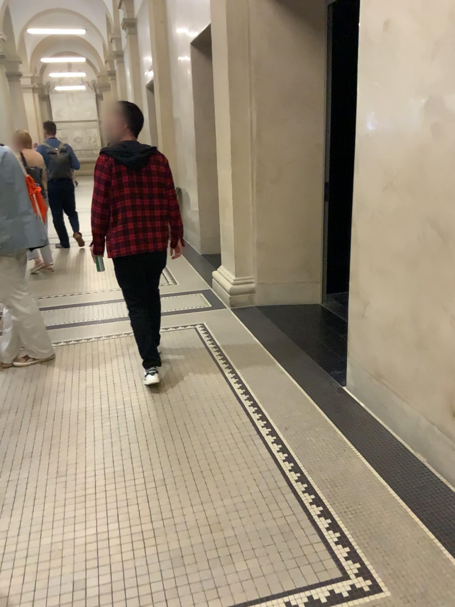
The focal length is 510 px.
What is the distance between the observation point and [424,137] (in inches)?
84.4

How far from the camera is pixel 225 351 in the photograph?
3.81m

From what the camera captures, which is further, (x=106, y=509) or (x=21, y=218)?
(x=21, y=218)

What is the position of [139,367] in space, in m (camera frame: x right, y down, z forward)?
(-0.62, 0.46, 3.56)

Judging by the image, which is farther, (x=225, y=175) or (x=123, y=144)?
(x=225, y=175)

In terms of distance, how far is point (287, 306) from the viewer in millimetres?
4727

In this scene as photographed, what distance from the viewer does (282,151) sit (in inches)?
173

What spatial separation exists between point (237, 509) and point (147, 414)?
97 cm

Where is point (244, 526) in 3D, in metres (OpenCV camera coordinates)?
(0.06, 0.91, 2.05)

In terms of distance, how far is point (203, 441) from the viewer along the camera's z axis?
266 centimetres

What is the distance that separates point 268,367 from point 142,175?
5.00 feet

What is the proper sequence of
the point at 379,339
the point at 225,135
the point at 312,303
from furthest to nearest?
1. the point at 312,303
2. the point at 225,135
3. the point at 379,339

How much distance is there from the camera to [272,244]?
15.2ft

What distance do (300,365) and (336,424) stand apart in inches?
31.1

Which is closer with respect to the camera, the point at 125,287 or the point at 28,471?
the point at 28,471

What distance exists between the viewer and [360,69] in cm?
252

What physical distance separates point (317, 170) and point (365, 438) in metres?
2.63

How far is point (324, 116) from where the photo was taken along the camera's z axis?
14.2 ft

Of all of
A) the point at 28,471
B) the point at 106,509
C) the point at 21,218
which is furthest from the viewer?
the point at 21,218

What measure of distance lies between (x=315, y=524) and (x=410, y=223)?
1373 millimetres

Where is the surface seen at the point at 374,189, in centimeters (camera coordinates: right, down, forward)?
(74, -57, 258)

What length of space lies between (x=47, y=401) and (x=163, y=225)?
4.33 feet

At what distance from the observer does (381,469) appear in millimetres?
2371
